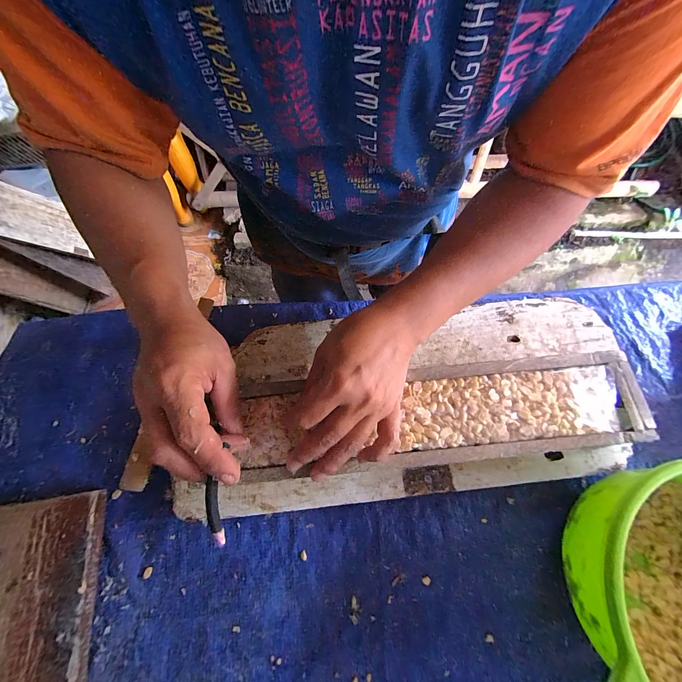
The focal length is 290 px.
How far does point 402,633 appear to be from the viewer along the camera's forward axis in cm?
26.3

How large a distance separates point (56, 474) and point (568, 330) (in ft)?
1.91

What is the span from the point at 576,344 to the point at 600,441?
0.384 ft

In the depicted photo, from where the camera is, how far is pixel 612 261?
4.643ft

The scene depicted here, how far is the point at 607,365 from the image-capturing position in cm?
28.7

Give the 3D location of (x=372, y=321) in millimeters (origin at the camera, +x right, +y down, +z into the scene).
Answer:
(25, -16, 233)

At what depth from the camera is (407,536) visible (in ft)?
0.95

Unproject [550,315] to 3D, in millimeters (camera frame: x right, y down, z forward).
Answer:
(248, -30, 341)

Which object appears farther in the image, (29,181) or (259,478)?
(29,181)

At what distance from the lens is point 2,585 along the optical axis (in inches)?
10.07

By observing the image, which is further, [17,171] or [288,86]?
[17,171]

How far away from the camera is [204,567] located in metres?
0.28

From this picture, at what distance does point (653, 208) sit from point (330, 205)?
1.86 metres

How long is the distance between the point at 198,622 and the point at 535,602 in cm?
31.3

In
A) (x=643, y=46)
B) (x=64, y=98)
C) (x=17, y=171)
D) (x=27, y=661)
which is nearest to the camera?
(x=643, y=46)

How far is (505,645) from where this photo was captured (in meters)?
0.26

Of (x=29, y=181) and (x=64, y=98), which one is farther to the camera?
(x=29, y=181)

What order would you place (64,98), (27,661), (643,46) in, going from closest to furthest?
(643,46) → (64,98) → (27,661)

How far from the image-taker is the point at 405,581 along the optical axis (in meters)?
0.28

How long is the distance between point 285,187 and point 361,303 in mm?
161

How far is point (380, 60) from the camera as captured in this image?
16.6 centimetres

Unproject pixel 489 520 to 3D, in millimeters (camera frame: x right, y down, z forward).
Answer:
(152, 183, 294)

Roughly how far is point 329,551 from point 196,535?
13.3 cm
